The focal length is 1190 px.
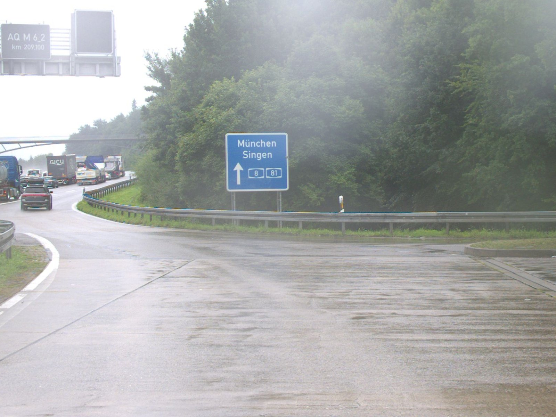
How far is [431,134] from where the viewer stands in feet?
209

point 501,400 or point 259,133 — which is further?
point 259,133

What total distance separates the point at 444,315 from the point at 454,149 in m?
44.6

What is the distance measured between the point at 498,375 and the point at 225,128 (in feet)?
142

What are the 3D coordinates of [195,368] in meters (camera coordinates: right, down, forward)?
(-0.68, 1.32, 9.87)

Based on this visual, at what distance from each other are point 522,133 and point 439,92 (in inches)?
374

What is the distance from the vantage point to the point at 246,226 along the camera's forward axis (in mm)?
44096

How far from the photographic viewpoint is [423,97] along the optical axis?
64970 millimetres

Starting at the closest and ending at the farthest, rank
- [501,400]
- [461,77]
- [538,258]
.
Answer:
[501,400]
[538,258]
[461,77]

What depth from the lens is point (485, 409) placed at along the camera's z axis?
812cm

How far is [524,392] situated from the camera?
873 centimetres

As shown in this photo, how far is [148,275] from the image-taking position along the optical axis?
19.7 meters

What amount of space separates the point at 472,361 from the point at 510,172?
40877 mm

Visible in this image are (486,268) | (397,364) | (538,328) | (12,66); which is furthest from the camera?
(12,66)

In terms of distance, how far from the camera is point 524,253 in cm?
2566

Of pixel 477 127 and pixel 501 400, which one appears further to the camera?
pixel 477 127

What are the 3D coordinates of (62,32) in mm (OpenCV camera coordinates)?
(-7850, -6360, 43389)

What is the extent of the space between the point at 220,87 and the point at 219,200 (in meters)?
8.56

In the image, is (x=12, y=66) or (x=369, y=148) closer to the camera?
(x=12, y=66)

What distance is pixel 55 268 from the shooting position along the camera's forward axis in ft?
70.2

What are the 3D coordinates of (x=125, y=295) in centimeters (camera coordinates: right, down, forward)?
(-208, 118, 1622)

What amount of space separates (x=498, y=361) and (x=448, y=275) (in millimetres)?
9954

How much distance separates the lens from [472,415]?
7896 millimetres
